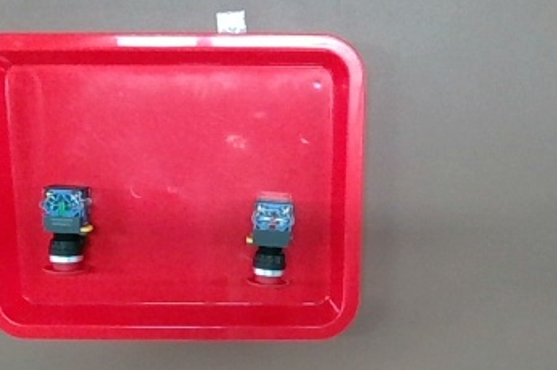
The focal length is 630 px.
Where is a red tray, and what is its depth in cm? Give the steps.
Location: (161, 94)
Opposite edges: (163, 34), (163, 338)
Apparent size = 338 - 34 = 304 px
Physical size ≈ 26.0 cm
Depth = focal length × physical size / apparent size = 630 × 26.0 / 304 = 53.9 cm
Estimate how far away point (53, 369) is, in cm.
58.9
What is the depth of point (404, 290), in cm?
57.8
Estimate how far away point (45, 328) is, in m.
0.554
